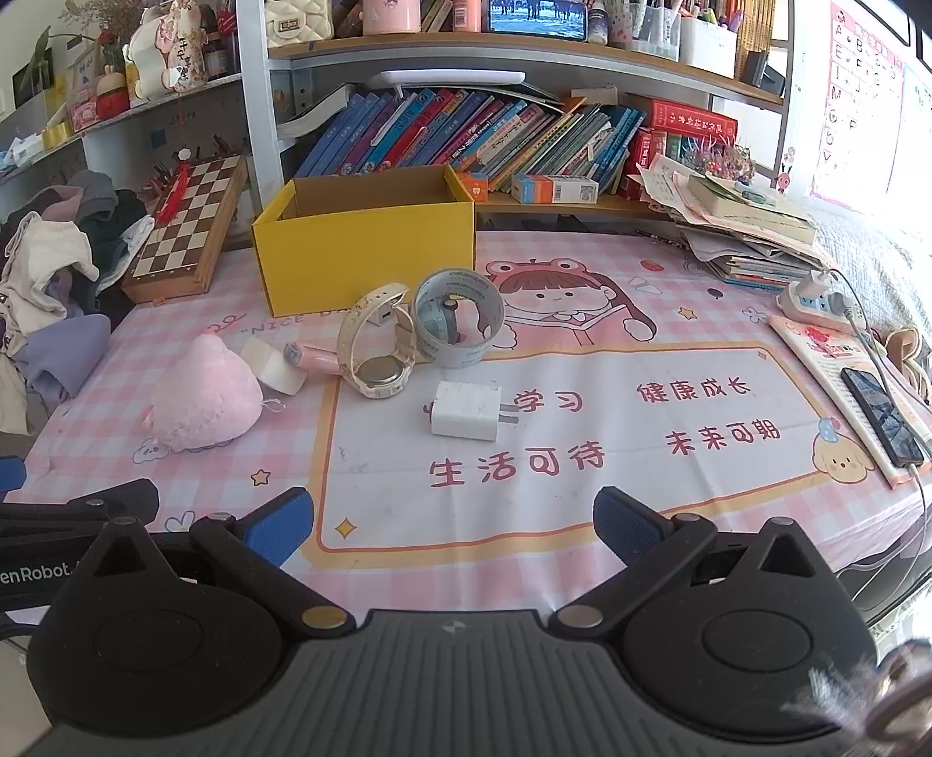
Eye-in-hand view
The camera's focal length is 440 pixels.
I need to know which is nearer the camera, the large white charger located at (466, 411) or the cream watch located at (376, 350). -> The large white charger is nearer the lens.
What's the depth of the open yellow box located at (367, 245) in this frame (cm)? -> The open yellow box located at (367, 245) sits about 43.5 centimeters away.
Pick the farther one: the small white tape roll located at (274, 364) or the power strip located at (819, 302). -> Farther: the power strip
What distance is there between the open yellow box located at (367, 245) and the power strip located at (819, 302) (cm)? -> Roughly 62.4 centimeters in a straight line.
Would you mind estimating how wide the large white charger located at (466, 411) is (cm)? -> The large white charger located at (466, 411): about 4.4 centimeters.
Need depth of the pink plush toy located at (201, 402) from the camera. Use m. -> Somewhere near 0.284 meters.
